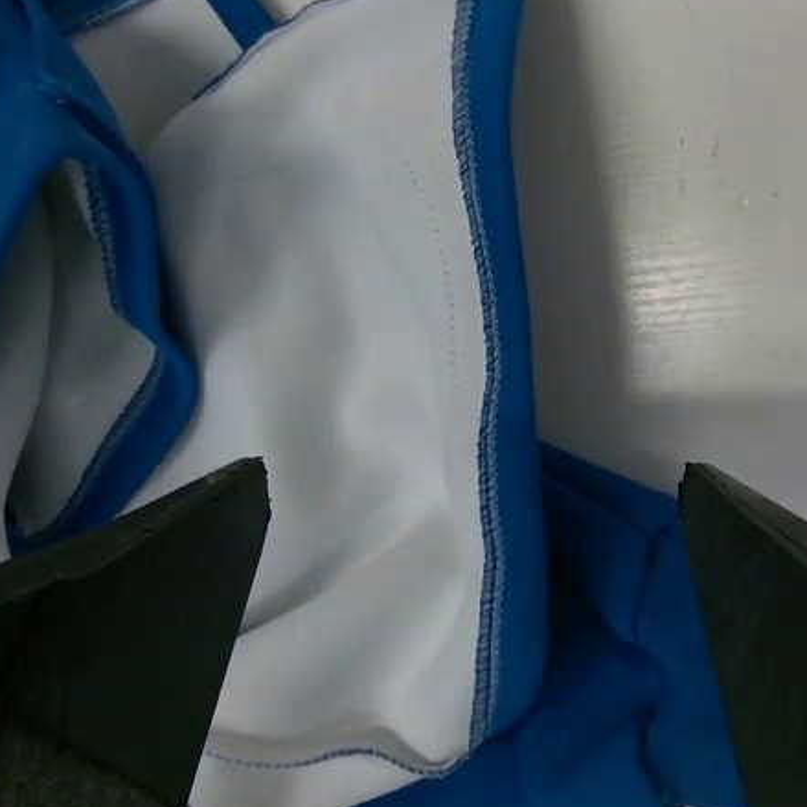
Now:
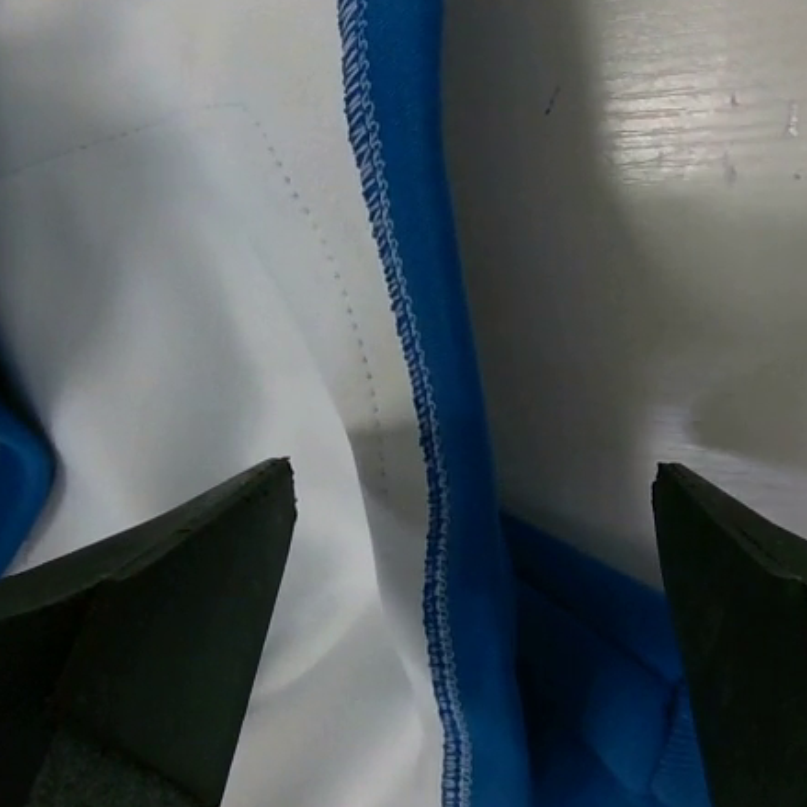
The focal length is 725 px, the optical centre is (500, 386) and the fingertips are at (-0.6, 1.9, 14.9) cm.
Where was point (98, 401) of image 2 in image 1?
[247, 348]
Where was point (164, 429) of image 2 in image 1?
[292, 371]
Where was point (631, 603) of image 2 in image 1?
[629, 490]
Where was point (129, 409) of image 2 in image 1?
[269, 355]
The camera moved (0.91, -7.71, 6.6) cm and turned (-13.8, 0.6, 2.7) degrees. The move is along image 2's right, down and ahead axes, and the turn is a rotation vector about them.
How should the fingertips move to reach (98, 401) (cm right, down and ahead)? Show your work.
Match in image 1: (247, 348)
Lens distortion: small
Without the rotation = (247, 348) rotated by (13.8, -0.6, -2.7) degrees = (222, 180)
Shift in y = 180 - 401 = -221 px
Pixels from centre = 180 - 386 = -206 px
Depth = (focal length * move down - pixels from centre * move ahead) / shift = (725 * (-7.71) - (-206) * 6.6) / (-221) = (-5589.75 - (-1359.6)) / (-221) = -4230.15 / (-221) = 19.1 cm
Right of the camera = (x - centre x) * depth / focal length = (98 - 500) * 19.1 / 725 = -10.6 cm
Down from the camera = (y - centre y) * depth / focal length = (401 - 386) * 19.1 / 725 = 0.4 cm
Offset = (right, down, depth) - fingertips = (-10.6, 0.4, 19.1) - (-0.6, 1.9, 14.9) = (-10.0, -1.5, 4.2) cm
Would the fingertips close on that exact spot? no
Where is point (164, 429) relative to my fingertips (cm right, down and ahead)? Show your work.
Match in image 1: (292, 371)
Lens distortion: small
Without the rotation = (292, 371) rotated by (13.8, -0.6, -2.7) degrees = (272, 202)
Shift in y = 202 - 429 = -227 px
Pixels from centre = 202 - 386 = -184 px
Depth = (focal length * move down - pixels from centre * move ahead) / shift = (725 * (-7.71) - (-184) * 6.6) / (-227) = (-5589.75 - (-1214.4)) / (-227) = -4375.35 / (-227) = 19.3 cm
Right of the camera = (x - centre x) * depth / focal length = (164 - 500) * 19.3 / 725 = -8.9 cm
Down from the camera = (y - centre y) * depth / focal length = (429 - 386) * 19.3 / 725 = 1.1 cm
Offset = (right, down, depth) - fingertips = (-8.9, 1.1, 19.3) - (-0.6, 1.9, 14.9) = (-8.3, -0.8, 4.4) cm
Would the fingertips close on that exact spot? no
